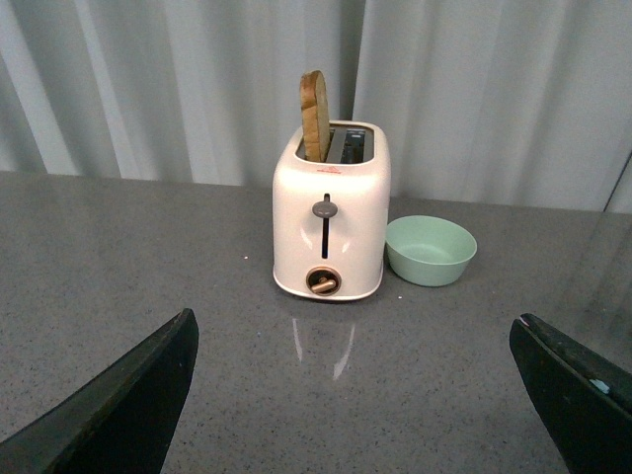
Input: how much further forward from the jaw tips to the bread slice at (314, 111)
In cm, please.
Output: Approximately 34.7 centimetres.
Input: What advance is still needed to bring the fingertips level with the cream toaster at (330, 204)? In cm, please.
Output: Roughly 26.4 centimetres.
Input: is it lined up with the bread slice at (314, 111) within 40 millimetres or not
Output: Yes.
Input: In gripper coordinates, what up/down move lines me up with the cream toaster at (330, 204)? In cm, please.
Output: Down 8.7 centimetres.
